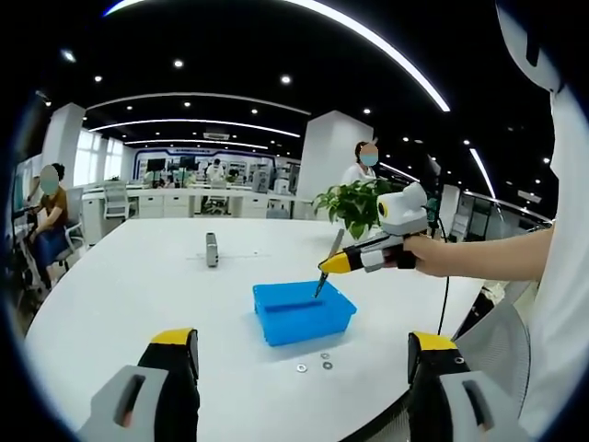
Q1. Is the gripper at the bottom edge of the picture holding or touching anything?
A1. No, the yellow-tipped jaws at the bottom edge appear to be empty.

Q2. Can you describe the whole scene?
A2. A large white table stands in an open office with a dark ceiling and bright strip lights. A blue plastic box, a few small metal rings, a small grey object and a leafy plant are on or around the table, and a person's arm reaches in from the right with a handheld device. Other people and desks can be seen in the background.

Q3. Could you figure out which of pixel (209, 371) and pixel (168, 168) is farther away?
A3. Pixel (168, 168).

Q4. I wonder if the broad white column near (322, 157) is further away from the camera than the leafy green plant near (354, 205). (yes/no)
A4. Yes.

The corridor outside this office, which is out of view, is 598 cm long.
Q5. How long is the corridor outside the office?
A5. 598 cm

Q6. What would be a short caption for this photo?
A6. Handheld tool over a blue box in an office

